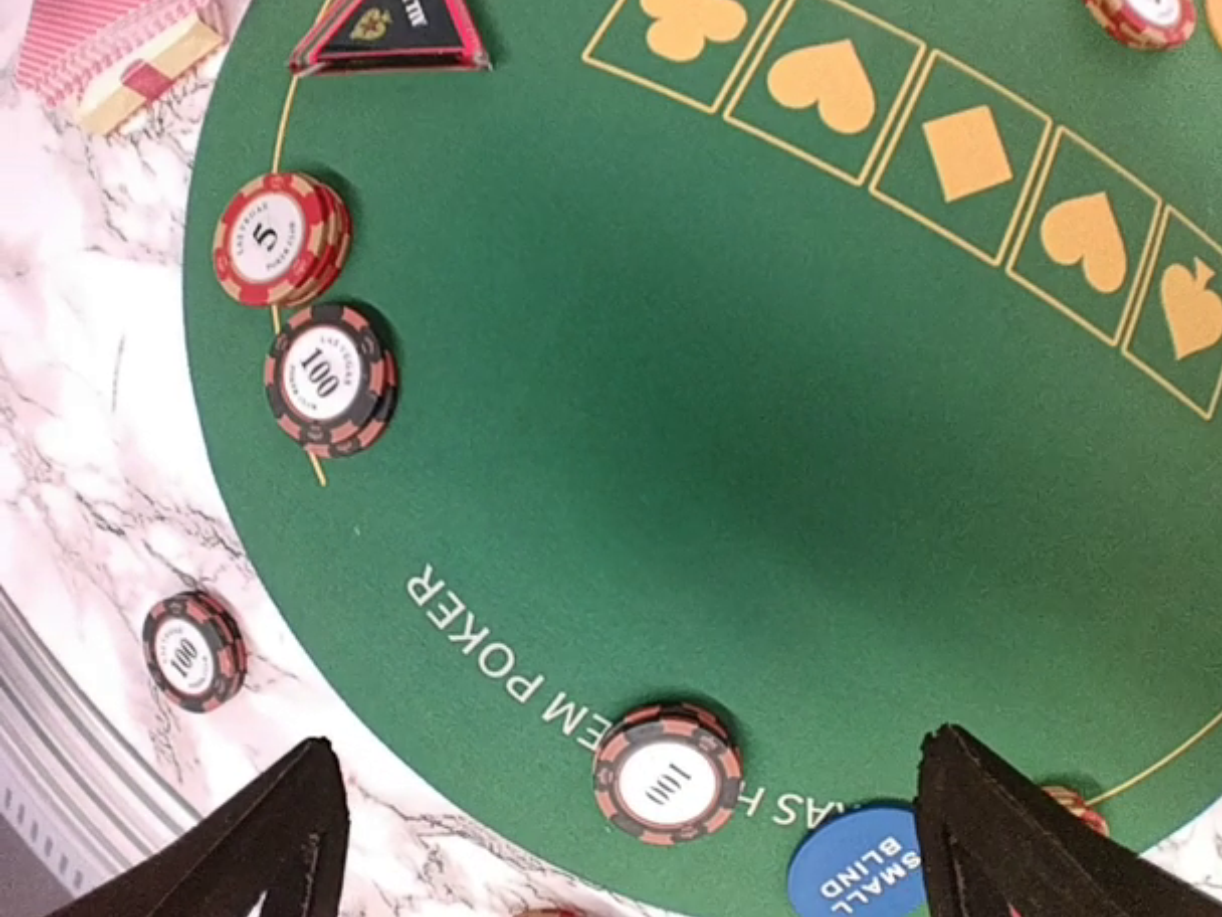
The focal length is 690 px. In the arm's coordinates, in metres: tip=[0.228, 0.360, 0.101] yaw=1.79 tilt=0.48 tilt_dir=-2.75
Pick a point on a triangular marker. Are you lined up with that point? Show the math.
Triangular marker: pixel (398, 17)
Spot straight below the gripper: (661, 633)
Offset right in the image ≈ -0.078 m
Offset up in the image ≈ 0.185 m
Image right, in the arm's axes = (cos(yaw), sin(yaw)) = (cos(1.79), sin(1.79)) = (-0.217, 0.976)
Image up, in the arm's axes = (-sin(yaw), cos(yaw)) = (-0.976, -0.217)
Move = offset right × image right + offset up × image up = -0.078 × (-0.217, 0.976) + 0.185 × (-0.976, -0.217) = (-0.164, -0.116) m
Goal = tip + move = (0.228, 0.360) + (-0.164, -0.116) = (0.064, 0.244) m
Length of the move = √((-0.164)² + (-0.116)²) = 0.201 m
Lined up (within 0.02 m)? 0.201 ≥ 0.02, so no
